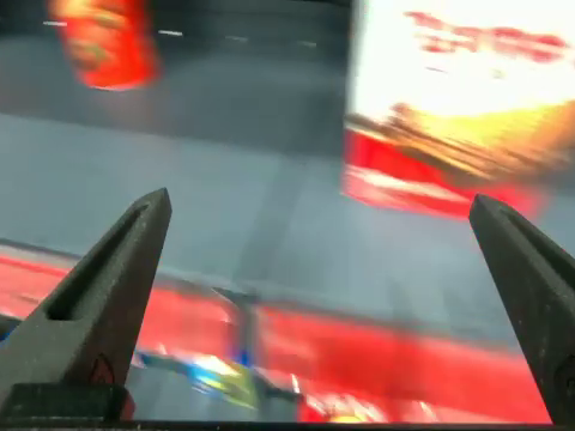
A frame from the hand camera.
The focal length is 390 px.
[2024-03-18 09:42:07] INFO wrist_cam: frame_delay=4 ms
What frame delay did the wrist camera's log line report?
The log reported a frame delay of 4 ms.
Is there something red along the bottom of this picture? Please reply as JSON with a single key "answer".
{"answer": "yes"}
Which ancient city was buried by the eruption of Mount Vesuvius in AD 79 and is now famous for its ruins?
Pompeii was the famous Roman city buried by that eruption.
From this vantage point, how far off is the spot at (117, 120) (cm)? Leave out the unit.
31.6
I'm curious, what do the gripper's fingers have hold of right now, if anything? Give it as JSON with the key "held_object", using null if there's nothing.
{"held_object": null}
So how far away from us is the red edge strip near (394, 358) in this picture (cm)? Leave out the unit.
20.0
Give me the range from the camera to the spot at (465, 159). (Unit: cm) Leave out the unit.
20.9
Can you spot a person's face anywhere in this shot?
No, none visible.
